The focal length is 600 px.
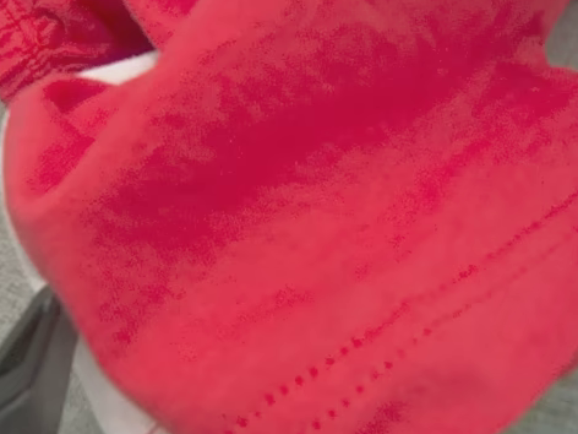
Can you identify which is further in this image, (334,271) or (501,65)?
(501,65)

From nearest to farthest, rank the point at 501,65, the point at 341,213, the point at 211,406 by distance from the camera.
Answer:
1. the point at 211,406
2. the point at 341,213
3. the point at 501,65

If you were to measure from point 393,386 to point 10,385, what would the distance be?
0.050 m

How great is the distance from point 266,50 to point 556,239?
0.050 meters

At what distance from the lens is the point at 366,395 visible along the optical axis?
7.5cm

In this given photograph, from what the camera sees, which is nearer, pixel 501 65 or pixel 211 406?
pixel 211 406

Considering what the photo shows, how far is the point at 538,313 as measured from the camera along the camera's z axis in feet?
0.289

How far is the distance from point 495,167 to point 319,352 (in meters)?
0.048

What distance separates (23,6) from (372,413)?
0.422 feet

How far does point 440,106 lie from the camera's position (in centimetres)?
11.3

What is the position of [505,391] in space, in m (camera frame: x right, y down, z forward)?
(0.026, 0.022, 0.079)

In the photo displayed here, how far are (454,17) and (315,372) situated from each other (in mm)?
64

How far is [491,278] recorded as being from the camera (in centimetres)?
9.1

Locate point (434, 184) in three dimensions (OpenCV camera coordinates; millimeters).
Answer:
(23, -5, 104)

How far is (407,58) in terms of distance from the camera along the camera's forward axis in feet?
0.336

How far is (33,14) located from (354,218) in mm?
100

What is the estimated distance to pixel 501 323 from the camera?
8.5cm

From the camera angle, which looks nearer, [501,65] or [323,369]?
[323,369]

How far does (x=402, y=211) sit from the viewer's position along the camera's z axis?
0.099 meters

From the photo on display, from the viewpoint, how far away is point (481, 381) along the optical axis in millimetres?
79

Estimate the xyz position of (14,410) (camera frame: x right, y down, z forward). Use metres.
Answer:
(-0.036, 0.025, 0.074)

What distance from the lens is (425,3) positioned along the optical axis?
10.1cm

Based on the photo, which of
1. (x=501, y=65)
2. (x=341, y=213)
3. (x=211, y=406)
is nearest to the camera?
(x=211, y=406)
